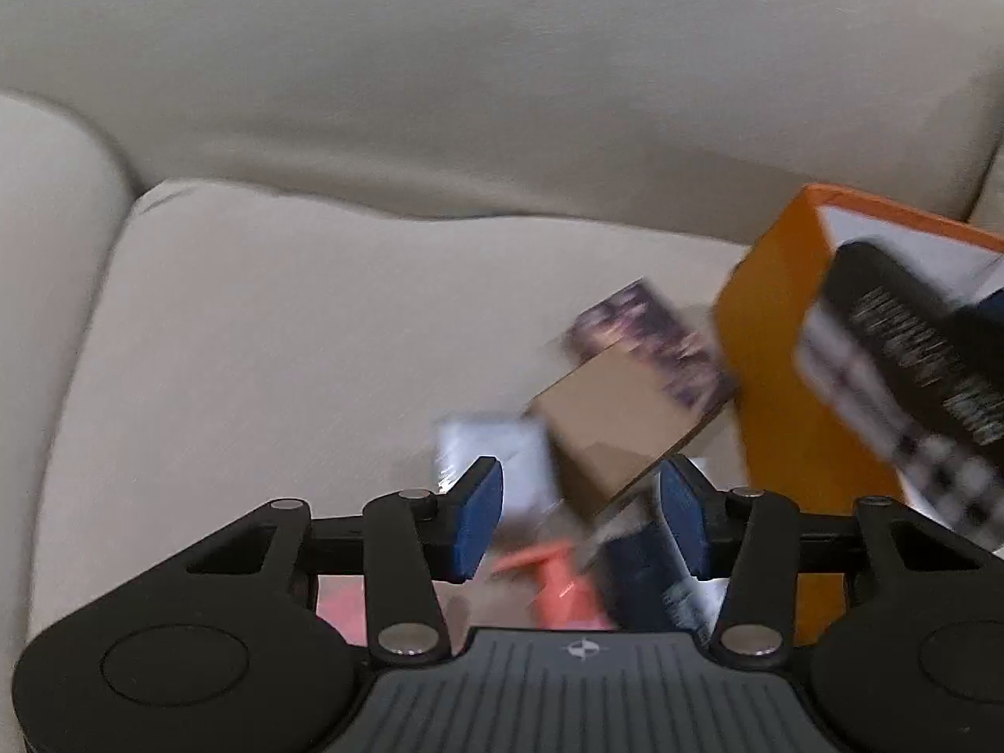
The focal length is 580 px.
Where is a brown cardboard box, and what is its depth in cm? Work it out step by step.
Pixel: (611, 416)
Edges: (557, 462), (662, 378)
Size in the image = √((662 − 557)² + (462 − 378)²) = 134 px
Actual size ≈ 6.0 cm
Depth = focal length × actual size ÷ size in the image = 580 × 6.0 ÷ 134 = 26.0 cm
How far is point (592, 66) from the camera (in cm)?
32.7
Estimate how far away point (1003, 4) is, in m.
0.318
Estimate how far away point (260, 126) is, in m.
0.323
